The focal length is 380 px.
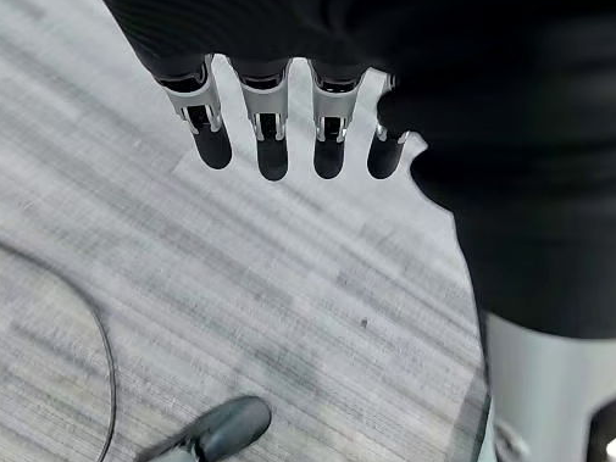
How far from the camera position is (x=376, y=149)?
18.3 centimetres

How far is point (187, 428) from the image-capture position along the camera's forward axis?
1.723 feet

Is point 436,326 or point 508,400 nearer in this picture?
point 508,400

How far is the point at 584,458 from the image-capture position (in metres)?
0.067

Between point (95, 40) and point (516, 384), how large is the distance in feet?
2.718

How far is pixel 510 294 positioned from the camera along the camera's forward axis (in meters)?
0.065

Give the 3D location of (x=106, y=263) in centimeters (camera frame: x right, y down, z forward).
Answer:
(-30.7, 5.1, 57.3)

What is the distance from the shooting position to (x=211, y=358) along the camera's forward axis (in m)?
0.562

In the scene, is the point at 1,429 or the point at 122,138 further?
the point at 122,138

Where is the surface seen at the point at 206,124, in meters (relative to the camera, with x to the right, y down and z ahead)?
(-0.042, -0.043, 0.159)

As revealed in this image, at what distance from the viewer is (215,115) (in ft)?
0.511

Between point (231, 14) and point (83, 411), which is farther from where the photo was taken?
point (83, 411)

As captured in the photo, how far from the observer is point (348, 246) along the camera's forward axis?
26.65 inches

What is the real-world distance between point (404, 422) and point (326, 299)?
0.777 ft

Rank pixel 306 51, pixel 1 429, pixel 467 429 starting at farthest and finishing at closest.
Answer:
pixel 467 429
pixel 1 429
pixel 306 51

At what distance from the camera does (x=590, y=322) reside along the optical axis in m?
0.060

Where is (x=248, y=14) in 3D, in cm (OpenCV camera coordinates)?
(-1.2, -4.3, 8.0)

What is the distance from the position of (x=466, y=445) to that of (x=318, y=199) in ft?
1.613

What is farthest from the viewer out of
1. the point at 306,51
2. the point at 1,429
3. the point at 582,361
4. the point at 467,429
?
the point at 467,429

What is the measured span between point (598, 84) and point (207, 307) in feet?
1.918

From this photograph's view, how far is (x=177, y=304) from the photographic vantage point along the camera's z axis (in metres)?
0.575

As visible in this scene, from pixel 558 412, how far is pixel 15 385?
0.646m
